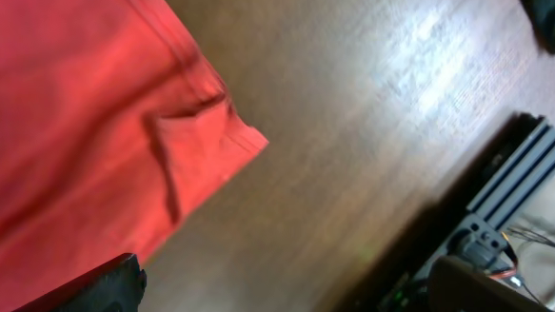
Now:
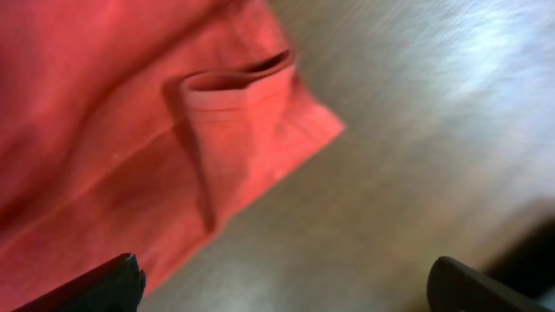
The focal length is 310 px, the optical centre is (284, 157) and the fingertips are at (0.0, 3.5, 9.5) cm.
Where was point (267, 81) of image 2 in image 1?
[210, 110]
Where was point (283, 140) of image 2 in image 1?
[225, 152]
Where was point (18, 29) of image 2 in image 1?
[42, 82]
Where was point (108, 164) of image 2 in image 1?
[101, 171]
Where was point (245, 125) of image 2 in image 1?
[197, 141]
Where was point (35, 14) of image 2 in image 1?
[55, 72]
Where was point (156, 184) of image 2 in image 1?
[136, 185]
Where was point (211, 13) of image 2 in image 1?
[173, 71]
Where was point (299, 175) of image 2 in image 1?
[240, 178]
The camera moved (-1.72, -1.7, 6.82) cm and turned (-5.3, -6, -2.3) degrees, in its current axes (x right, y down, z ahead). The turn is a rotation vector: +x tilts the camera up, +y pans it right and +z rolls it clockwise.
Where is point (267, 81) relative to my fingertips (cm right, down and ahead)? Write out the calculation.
Match in image 1: (210, 110)
Lens distortion: small
Corrected for the turn = (210, 110) rotated by (5.3, 6, 2.3) degrees = (245, 79)
Shift in x = 245 - 267 = -22 px
Pixels from centre = 245 - 284 = -39 px
Depth = (focal length * move right - pixels from centre * move ahead) / shift = (310 * (-1.72) - (-39) * 6.82) / (-22) = (-533.2 - (-265.98)) / (-22) = -267.22 / (-22) = 12.1 cm
Right of the camera = (x - centre x) * depth / focal length = (267 - 284) * 12.1 / 310 = -0.7 cm
Down from the camera = (y - centre y) * depth / focal length = (81 - 157) * 12.1 / 310 = -3.0 cm
Offset = (right, down, depth) - fingertips = (-0.7, -3.0, 12.1) - (0.0, 3.5, 9.5) = (-0.7, -6.5, 2.6) cm
Is that point where the fingertips would close? no
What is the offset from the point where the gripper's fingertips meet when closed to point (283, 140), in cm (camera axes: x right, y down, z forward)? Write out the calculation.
Match in image 1: (225, 152)
Lens distortion: small
Corrected for the turn = (225, 152) rotated by (5.3, 6, 2.3) degrees = (259, 122)
Shift in x = 259 - 283 = -24 px
Pixels from centre = 259 - 284 = -25 px
Depth = (focal length * move right - pixels from centre * move ahead) / shift = (310 * (-1.72) - (-25) * 6.82) / (-24) = (-533.2 - (-170.5)) / (-24) = -362.7 / (-24) = 15.1 cm
Right of the camera = (x - centre x) * depth / focal length = (283 - 284) * 15.1 / 310 = 0.0 cm
Down from the camera = (y - centre y) * depth / focal length = (140 - 157) * 15.1 / 310 = -0.8 cm
Offset = (right, down, depth) - fingertips = (0.0, -0.8, 15.1) - (0.0, 3.5, 9.5) = (0.0, -4.3, 5.6) cm
Is that point where the fingertips would close? no
